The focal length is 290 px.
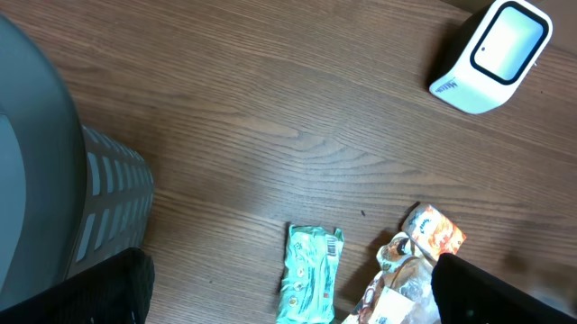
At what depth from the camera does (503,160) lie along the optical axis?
1.453 ft

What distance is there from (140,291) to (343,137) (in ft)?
1.127

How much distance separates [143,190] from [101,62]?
7.49 inches

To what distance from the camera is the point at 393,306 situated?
0.357m

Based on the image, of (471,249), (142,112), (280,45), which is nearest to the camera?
(142,112)

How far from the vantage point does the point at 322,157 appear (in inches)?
15.74

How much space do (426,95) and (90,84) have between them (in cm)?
45.2

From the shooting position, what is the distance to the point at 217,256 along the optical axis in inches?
14.76

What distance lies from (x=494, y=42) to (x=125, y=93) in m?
0.464

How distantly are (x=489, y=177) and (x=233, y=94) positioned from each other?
1.303 ft

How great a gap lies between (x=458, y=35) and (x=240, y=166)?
0.362m

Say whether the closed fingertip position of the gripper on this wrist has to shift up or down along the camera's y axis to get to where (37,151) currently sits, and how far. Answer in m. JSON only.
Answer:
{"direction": "up", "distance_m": 0.037}

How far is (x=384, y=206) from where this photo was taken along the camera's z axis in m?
0.411

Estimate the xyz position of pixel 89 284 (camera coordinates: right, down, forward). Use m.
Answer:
(-0.048, 0.029, 0.070)

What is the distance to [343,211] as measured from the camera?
1.319 ft

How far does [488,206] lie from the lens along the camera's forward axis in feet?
1.432

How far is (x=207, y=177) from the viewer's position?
37.6 cm

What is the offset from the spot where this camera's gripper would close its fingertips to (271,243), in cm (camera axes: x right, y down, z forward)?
(-2.3, 7.2, 29.1)

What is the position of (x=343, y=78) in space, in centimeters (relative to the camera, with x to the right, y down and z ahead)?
(7.4, -11.8, 40.8)

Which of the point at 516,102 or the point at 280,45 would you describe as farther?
the point at 516,102

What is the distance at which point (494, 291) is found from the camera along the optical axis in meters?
0.069

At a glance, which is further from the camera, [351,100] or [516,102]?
[516,102]

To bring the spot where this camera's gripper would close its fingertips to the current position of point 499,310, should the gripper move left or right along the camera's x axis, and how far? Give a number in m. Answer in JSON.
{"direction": "right", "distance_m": 0.049}

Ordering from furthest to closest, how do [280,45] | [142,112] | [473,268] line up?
[280,45] → [142,112] → [473,268]

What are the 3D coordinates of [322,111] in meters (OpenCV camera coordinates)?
(0.044, -0.071, 0.402)

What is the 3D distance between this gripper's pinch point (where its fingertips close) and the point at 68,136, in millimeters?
88

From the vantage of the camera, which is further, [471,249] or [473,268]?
[471,249]
